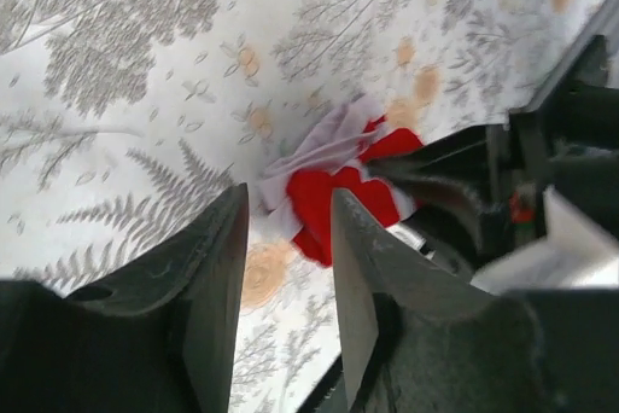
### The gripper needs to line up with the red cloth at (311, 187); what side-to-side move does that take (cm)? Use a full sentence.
The left/right gap between the gripper fingers and the red cloth measures 1.2 cm right.

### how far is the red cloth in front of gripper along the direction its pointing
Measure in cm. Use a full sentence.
The approach-axis offset between the TCP and the red cloth is 9.3 cm.

